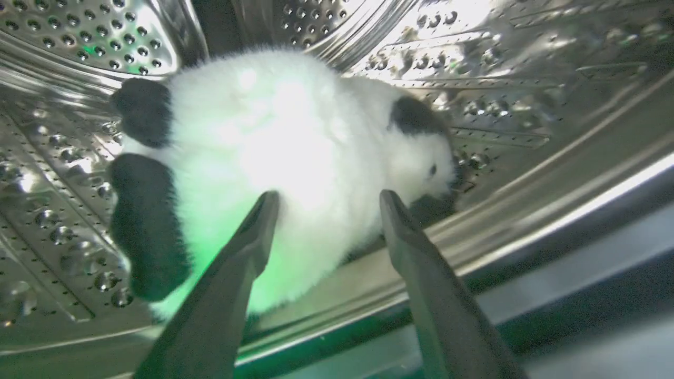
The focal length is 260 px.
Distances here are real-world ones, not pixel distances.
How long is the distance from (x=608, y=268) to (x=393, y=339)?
7.2cm

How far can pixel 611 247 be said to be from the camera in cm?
7.4

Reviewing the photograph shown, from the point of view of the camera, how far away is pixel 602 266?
0.075 m

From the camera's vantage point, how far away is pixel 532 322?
81 mm

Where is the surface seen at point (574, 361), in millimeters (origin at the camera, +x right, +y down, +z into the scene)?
(71, 52, 70)

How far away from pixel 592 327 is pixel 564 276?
0.61 inches

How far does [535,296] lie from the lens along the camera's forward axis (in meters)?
0.082

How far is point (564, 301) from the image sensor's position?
3.07 inches

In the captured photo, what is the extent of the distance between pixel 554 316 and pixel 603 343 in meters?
0.013

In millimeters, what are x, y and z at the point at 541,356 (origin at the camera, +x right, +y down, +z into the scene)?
(64, 54, 76)

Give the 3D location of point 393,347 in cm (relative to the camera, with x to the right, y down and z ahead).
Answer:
(2.1, 5.8, 9.1)

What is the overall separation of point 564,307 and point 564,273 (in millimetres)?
10

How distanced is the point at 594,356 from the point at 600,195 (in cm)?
4.9

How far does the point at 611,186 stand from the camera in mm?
79

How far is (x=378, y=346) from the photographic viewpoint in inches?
3.59

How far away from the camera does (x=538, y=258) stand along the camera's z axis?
0.275 feet

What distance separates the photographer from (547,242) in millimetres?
84

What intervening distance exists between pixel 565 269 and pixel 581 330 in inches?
0.71
